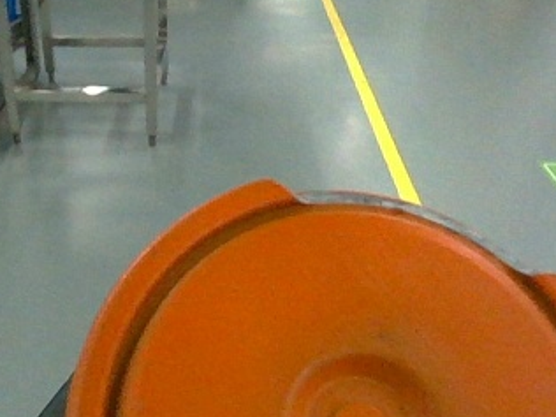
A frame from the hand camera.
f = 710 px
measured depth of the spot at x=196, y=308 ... 2.8 inches
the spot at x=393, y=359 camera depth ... 2.9 inches
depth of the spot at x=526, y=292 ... 3.0 inches
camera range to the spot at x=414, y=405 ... 2.9 inches
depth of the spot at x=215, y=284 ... 2.8 inches
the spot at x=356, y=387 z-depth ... 2.9 inches
